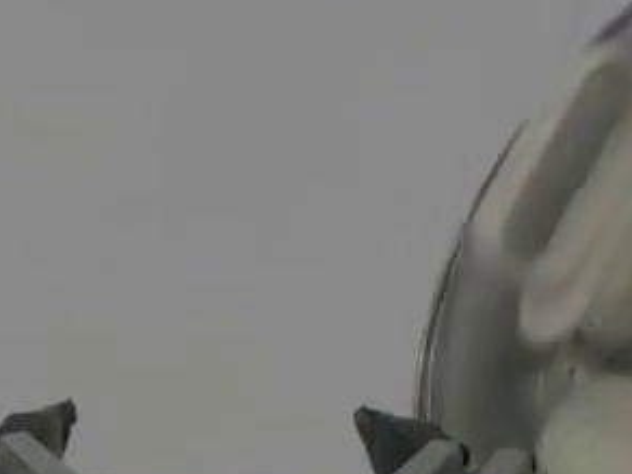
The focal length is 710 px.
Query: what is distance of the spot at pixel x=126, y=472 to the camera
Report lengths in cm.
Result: About 61.9 centimeters.
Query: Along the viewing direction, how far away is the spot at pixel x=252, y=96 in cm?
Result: About 56.1 centimeters.
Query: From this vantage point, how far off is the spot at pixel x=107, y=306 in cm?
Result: About 59.0 centimeters.
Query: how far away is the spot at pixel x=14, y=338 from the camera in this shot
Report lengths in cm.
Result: About 58.0 centimeters.
